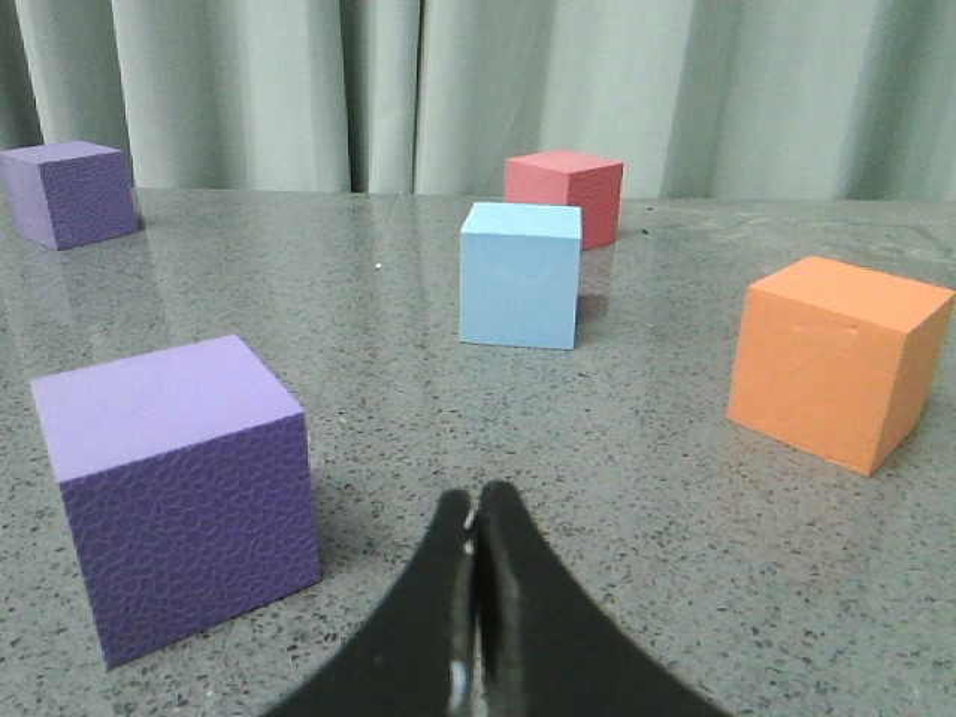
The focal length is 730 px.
1. Suppose a depth sensor read the orange cube at (840, 360) as exactly as far away as the red cube at (563, 193), and the reading for the red cube at (563, 193) was accurate. Was the reading for the orange cube at (840, 360) too low or too high?
Too high
2. An arrow in the image starts at the red cube at (563, 193) and ends at the orange cube at (840, 360). Ignoring vertical movement, which way does it point, right or left?
Right
3. Sweeping the purple cube at (174, 487) closer to the red cube at (563, 193): fingers go on which side of the purple cube at (174, 487), right or left, in the camera view?
Left
4. If a flash went off at the camera, which object would its light reach first, the red cube at (563, 193) or the purple cube at (174, 487)?
The purple cube
5. If the purple cube at (174, 487) slides left in the image, does the sideways gap between it and the orange cube at (840, 360) get smaller?
No
